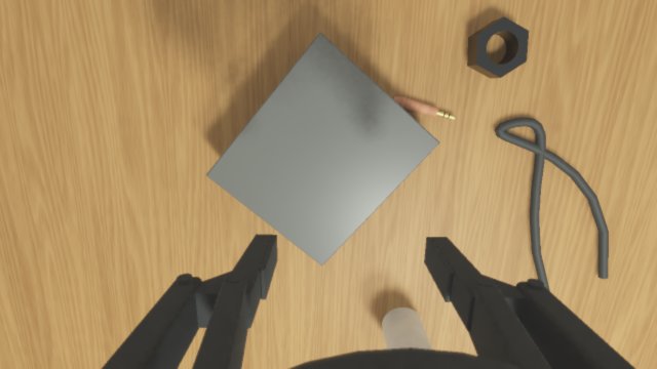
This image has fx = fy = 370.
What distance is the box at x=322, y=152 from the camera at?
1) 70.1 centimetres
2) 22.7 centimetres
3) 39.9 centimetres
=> 2)
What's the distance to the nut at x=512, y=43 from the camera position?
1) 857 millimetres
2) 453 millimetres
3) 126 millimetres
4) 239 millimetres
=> 4)
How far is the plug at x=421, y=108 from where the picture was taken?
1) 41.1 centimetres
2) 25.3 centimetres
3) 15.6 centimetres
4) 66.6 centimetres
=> 2)
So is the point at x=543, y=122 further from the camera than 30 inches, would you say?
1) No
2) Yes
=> 1)
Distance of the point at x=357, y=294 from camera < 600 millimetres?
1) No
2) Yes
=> 2)
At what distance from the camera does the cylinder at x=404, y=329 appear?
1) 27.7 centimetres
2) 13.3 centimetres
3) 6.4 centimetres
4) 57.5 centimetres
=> 1)
